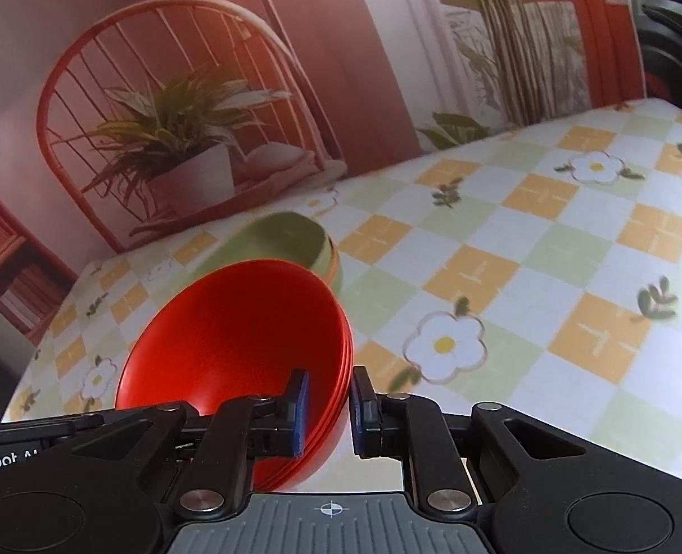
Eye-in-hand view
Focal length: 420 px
In this image, the depth of the red bowls at pixel (239, 335) is roughly 7.5 inches.
In this image, the depth of the chair at pixel (269, 180) is roughly 24.2 inches.
The range from the camera to the spot at (487, 46) is 19.0 inches.
The green dishes at pixel (288, 235) sit 15.3 inches from the camera.
The camera depth at the spot at (632, 417) is 7.4 inches.
Along the camera's viewing axis, the spot at (21, 69) is 16.0 inches out.
The z-distance from the camera to the spot at (290, 38) is 18.6 inches.
The distance between the lens and the spot at (203, 107) is 20.7 inches.
